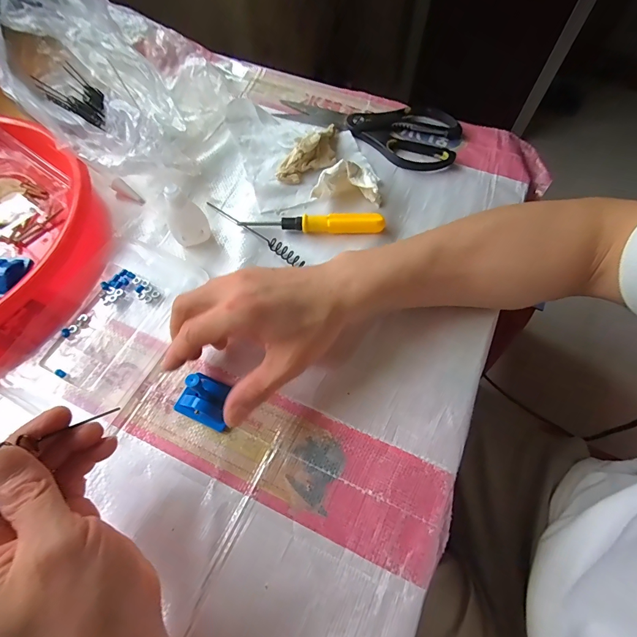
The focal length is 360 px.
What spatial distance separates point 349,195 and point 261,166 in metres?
0.11

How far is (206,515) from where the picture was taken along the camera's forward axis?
251 millimetres

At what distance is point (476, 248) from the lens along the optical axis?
275 mm

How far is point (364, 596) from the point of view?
0.23 m

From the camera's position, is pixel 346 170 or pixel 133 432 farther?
pixel 346 170

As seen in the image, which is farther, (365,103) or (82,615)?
(365,103)

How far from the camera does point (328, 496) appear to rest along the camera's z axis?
0.25m

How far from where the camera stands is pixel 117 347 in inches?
12.20

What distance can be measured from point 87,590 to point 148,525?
9.3 centimetres

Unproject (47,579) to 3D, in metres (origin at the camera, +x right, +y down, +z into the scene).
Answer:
(-0.116, 0.112, 0.154)

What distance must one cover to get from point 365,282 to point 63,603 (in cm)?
23.4

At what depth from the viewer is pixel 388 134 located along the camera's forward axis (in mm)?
426

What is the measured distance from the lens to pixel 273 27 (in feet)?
3.59

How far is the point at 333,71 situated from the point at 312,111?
140.7cm

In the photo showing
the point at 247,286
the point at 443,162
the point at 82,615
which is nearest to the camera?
the point at 82,615

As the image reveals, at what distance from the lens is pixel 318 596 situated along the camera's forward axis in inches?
8.94

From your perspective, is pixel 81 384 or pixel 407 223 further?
pixel 407 223

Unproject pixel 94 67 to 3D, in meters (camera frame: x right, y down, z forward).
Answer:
(-0.274, -0.307, 0.438)

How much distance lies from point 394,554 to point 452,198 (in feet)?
1.11

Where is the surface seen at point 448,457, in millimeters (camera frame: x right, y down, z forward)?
(97, 103, 265)

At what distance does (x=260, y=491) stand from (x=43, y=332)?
24.2 cm

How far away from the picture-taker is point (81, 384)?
293 mm

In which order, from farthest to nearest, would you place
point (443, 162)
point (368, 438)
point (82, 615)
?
point (443, 162) > point (368, 438) > point (82, 615)
